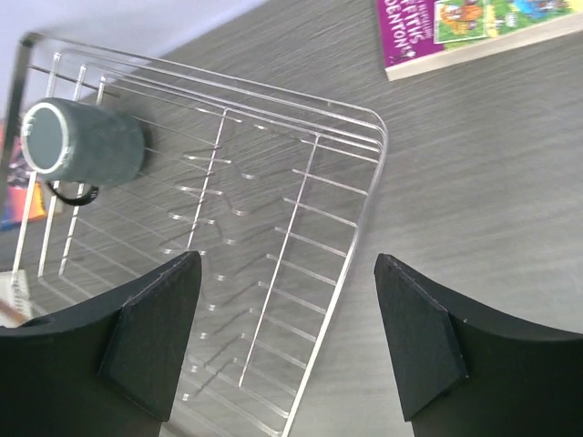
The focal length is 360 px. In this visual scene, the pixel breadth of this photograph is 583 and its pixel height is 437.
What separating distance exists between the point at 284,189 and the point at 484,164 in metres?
0.190

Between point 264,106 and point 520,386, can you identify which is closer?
point 520,386

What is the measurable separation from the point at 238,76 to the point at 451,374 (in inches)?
15.21

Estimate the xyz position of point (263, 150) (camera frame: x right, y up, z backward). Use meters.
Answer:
(-0.032, 0.073, -0.389)

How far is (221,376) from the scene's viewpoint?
0.419m

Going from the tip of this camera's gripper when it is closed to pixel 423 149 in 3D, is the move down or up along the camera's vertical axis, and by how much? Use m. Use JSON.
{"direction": "up", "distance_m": 0.081}

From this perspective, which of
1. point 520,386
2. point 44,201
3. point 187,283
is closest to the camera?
point 520,386

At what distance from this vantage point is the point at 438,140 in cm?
32.2

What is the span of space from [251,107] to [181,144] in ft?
0.336

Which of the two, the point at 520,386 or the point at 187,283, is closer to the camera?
the point at 520,386

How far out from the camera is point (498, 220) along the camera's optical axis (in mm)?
306

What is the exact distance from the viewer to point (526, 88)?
29.4cm

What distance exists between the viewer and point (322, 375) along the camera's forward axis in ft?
1.220

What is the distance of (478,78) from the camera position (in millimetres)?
308

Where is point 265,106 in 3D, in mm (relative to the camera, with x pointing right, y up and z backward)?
(-30, 121, -386)

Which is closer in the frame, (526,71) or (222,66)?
(526,71)

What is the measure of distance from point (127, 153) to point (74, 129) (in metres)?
0.069

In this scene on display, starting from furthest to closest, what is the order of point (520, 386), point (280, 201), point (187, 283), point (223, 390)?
1. point (223, 390)
2. point (280, 201)
3. point (187, 283)
4. point (520, 386)

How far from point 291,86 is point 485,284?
0.267m

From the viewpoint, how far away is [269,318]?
0.392 meters

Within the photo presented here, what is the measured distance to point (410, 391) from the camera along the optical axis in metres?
0.103

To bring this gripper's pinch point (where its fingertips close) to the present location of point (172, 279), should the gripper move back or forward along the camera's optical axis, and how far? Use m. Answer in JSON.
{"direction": "back", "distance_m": 0.034}

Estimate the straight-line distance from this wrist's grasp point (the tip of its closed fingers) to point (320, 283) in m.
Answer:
0.228

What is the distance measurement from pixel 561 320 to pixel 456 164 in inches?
6.09

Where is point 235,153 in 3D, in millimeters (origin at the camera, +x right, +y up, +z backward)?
(-65, 73, -402)

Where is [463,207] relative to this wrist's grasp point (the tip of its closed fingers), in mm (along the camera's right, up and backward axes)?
(154, 28, -166)

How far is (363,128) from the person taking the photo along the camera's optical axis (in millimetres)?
348
